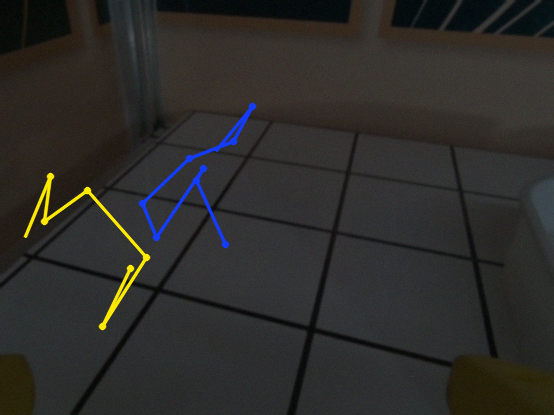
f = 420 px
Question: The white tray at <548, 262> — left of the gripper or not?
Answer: No

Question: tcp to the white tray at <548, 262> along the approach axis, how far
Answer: Roughly 10.5 centimetres

